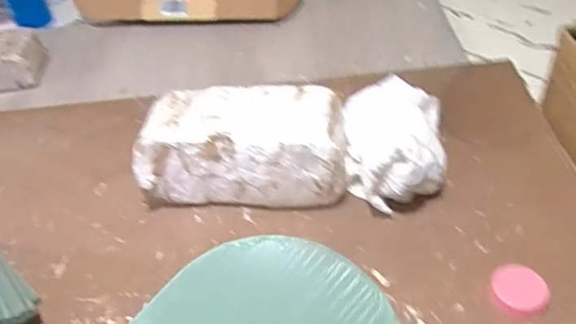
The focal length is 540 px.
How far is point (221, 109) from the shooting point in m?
0.64

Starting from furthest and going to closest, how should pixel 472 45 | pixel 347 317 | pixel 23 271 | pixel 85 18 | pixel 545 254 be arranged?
pixel 85 18 → pixel 472 45 → pixel 23 271 → pixel 545 254 → pixel 347 317

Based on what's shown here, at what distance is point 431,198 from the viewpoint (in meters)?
0.64

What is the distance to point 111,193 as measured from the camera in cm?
71.0

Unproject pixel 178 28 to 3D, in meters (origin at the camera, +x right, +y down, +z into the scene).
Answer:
(-0.199, -0.242, 0.980)

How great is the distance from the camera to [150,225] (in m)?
0.67

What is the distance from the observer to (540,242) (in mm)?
578

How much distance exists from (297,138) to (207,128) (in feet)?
0.34

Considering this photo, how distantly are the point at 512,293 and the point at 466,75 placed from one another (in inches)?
15.97

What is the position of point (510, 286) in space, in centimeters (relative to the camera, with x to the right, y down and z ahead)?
(21.7, 12.1, 52.4)

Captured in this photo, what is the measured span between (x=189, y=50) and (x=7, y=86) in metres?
0.32

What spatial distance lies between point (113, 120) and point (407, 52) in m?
0.48

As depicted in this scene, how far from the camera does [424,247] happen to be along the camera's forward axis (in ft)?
1.95

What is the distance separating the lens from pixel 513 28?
0.93m

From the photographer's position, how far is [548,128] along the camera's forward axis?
2.313 ft

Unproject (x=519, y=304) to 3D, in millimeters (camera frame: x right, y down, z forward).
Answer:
(222, 137, 516)

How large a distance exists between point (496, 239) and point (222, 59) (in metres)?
0.54

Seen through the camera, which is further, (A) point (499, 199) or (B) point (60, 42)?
(B) point (60, 42)

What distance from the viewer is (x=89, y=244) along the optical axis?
657mm

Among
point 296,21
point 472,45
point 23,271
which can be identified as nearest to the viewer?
point 23,271

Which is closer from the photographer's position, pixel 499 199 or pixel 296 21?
pixel 499 199

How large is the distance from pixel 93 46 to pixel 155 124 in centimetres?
44.8
